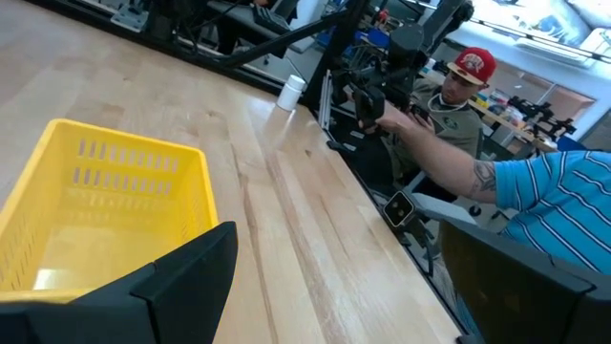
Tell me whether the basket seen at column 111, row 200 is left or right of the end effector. Left
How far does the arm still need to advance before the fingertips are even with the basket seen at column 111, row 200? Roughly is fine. Roughly 6 in
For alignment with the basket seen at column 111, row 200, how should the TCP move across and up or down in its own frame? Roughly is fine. Left by 7 in and down by 2 in
